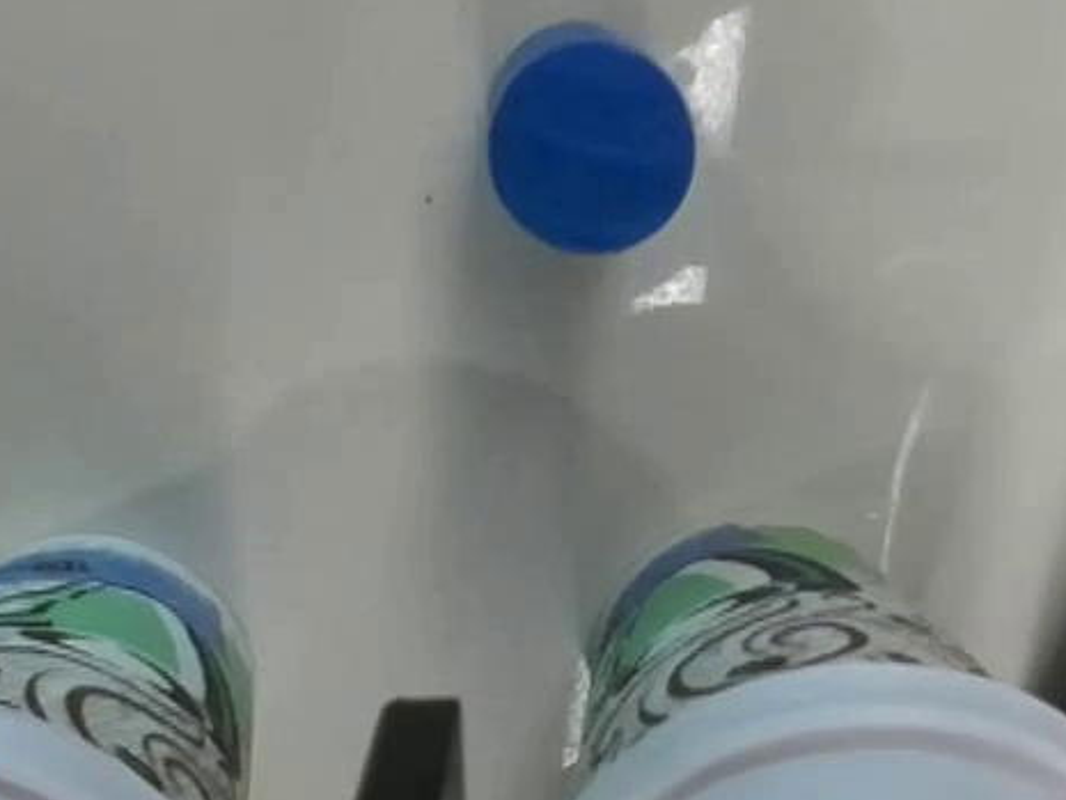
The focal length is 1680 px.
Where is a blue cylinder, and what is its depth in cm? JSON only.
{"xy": [592, 150], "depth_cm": 23.7}
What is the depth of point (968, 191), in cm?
30.2
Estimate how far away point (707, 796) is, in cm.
20.4
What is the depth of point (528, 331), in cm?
30.5
